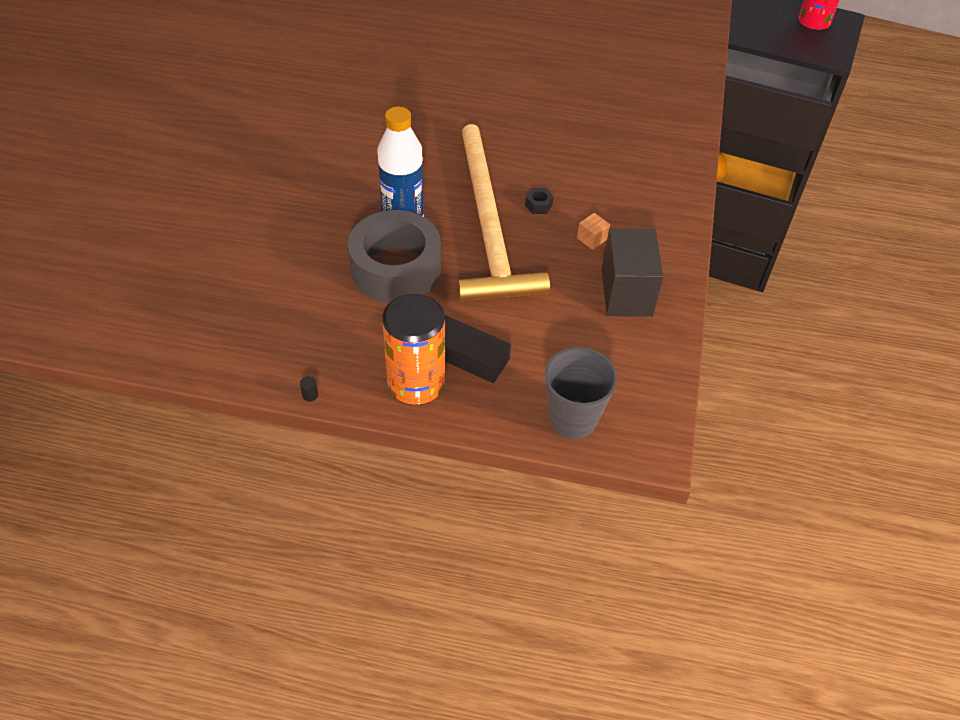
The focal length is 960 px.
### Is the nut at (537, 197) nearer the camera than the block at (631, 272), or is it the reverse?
The block.

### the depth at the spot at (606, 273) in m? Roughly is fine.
~1.2 metres.

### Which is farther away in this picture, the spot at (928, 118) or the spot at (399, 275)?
The spot at (928, 118).

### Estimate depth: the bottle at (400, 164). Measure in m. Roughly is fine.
~1.2 metres.

